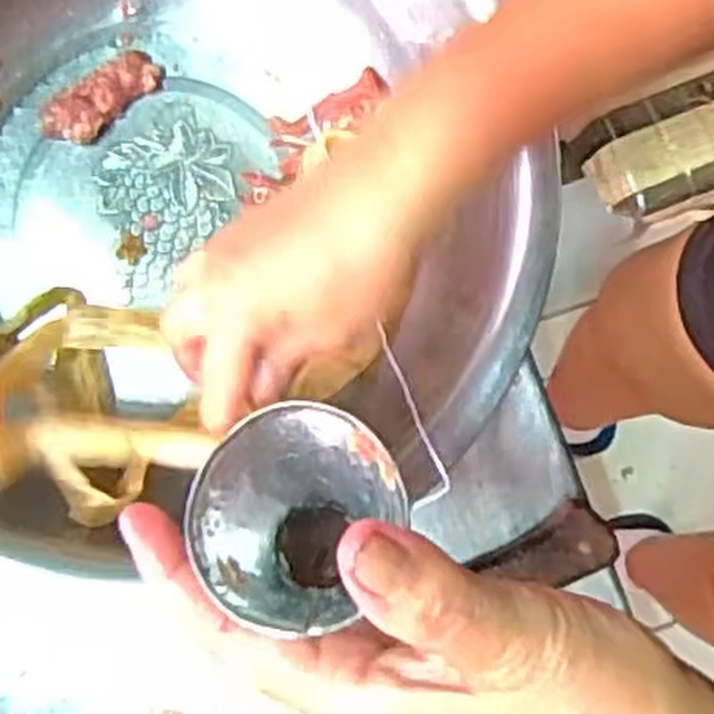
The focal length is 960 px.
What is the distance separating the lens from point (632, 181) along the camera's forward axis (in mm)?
517

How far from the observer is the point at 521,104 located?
13.49 inches

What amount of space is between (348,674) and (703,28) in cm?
24.6

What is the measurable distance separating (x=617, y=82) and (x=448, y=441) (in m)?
0.174

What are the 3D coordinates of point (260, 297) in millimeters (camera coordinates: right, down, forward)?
(-37, -23, 366)

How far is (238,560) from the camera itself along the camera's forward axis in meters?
0.254

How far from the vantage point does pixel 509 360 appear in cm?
44.1

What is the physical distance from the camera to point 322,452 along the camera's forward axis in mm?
262

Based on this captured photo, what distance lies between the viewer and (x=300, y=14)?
52.5 cm

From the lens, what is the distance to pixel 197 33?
0.554 meters

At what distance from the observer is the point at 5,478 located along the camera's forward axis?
15.88 inches

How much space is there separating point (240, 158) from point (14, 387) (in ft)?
0.625

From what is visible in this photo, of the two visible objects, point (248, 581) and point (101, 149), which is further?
point (101, 149)

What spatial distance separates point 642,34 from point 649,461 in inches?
37.92

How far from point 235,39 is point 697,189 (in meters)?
0.271

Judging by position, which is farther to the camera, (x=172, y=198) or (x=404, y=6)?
(x=172, y=198)

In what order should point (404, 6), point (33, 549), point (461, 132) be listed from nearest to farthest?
1. point (461, 132)
2. point (33, 549)
3. point (404, 6)

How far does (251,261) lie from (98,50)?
0.261 meters

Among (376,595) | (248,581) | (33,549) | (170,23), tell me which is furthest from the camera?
(170,23)

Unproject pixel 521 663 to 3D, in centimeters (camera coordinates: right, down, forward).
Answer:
(3.8, 7.1, 23.9)

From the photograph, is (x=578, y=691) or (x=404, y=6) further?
(x=404, y=6)

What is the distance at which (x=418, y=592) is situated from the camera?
224 millimetres

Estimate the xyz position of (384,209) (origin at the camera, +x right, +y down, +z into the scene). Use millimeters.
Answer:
(10, -55, 352)
